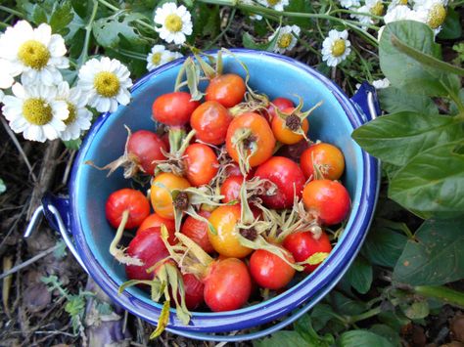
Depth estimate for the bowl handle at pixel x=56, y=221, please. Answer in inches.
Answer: 15.7 inches from the camera.
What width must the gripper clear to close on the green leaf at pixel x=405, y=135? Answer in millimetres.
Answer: About 20 millimetres.
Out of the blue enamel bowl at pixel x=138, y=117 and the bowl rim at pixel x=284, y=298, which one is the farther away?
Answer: That would be the blue enamel bowl.
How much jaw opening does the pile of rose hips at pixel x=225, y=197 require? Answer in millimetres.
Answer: Around 105 millimetres across.
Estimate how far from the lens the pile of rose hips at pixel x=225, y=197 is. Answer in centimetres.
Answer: Roughly 38.5 centimetres from the viewpoint.
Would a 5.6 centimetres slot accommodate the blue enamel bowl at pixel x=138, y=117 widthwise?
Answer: No
